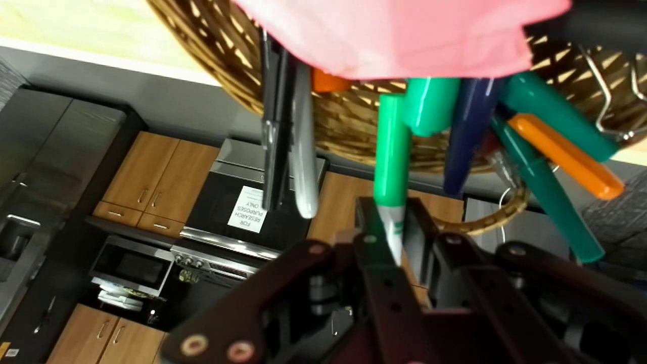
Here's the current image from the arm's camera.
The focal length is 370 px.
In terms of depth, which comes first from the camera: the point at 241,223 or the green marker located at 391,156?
The green marker located at 391,156, by the look of it.
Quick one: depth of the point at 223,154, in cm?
251.4 centimeters, roughly.
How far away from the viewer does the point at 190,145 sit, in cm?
262.1 centimeters.
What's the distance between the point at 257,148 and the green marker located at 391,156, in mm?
Around 2439 millimeters, point to point.
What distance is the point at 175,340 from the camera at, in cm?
Roughly 8.1 centimeters from the viewpoint.
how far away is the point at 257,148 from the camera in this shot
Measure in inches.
About 99.4 inches.
